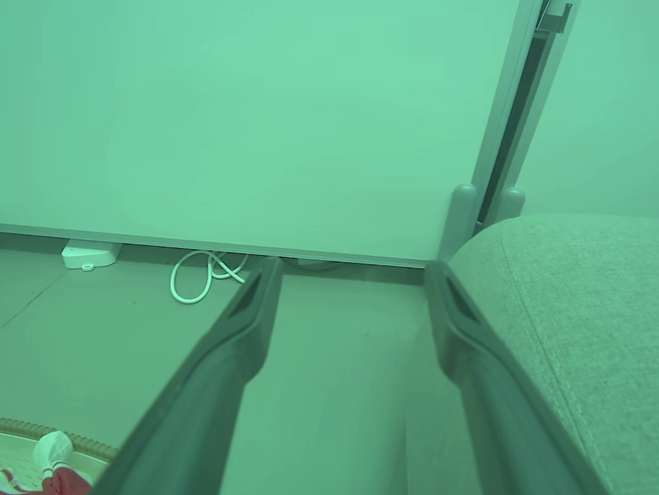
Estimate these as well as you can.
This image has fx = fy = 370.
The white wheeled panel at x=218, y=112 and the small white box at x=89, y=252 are 425 millimetres apart.
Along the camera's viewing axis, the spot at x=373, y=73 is 517 millimetres out.
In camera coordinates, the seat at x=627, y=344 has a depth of 174 millimetres.
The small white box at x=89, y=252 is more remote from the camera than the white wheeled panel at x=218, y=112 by 186 millimetres.
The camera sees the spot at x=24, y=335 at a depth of 622 millimetres.
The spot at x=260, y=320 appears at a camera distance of 86 millimetres.
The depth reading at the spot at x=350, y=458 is 470 millimetres.
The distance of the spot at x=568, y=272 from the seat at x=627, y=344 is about 66 millimetres.
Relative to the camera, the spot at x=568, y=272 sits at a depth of 231 millimetres.
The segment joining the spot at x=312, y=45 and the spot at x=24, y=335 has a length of 653 millimetres.
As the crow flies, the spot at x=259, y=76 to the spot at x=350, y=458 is 544 millimetres.
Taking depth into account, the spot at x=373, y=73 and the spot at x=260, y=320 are 512 millimetres apart.
